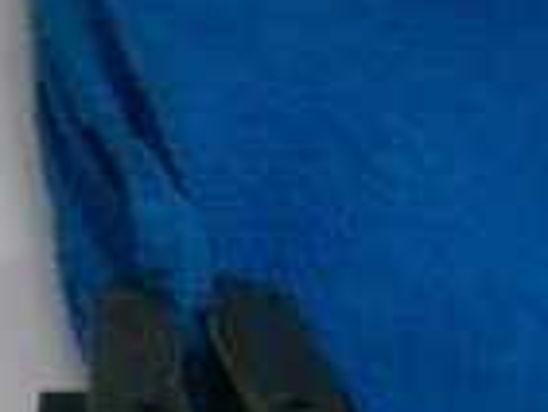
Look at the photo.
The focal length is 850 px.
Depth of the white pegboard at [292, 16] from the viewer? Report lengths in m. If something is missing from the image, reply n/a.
n/a
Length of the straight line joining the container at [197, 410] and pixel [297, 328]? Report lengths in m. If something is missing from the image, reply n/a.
n/a
